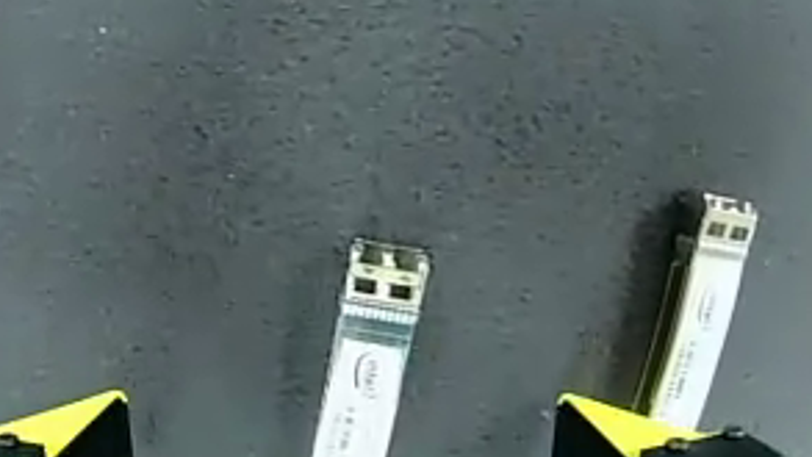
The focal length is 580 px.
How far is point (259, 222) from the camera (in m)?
0.111
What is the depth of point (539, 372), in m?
0.110
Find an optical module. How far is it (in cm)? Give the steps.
Location: (367, 378)
Opposite edges: (327, 373), (400, 388)
Apparent size = √((400 - 327)² + (388 - 373)²) = 75 px
Actual size ≈ 1.4 cm
Depth = focal length · actual size / apparent size = 580 · 1.4 / 75 = 10.8 cm
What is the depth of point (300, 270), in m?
0.111
